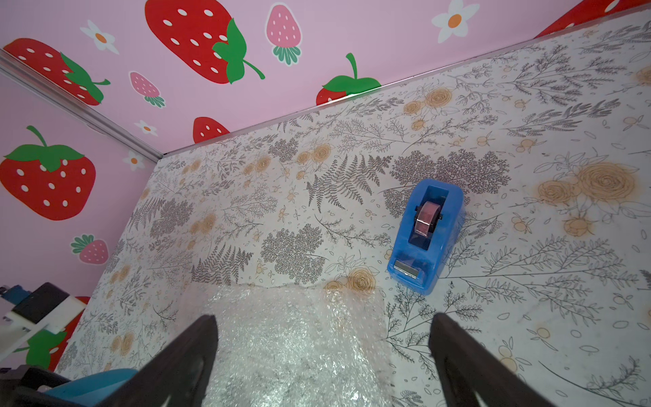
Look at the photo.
> Teleop check — nudging the hand 30 centimeters forward, would it still be short of the darker blue tape dispenser near (435, 214)?
no
> Lateral shift needed to align the end effector with the darker blue tape dispenser near (435, 214), in cm?
right: 12.1
> how much to move the arm left or right and up or down so it lines up with the bubble wrap near (303, 349)
(in cm)
left: 2.5, down: 21.2
> How much does the wrist need to advance for the fingertips to be even with the bubble wrap near (303, 349), in cm? Number only.
12.4
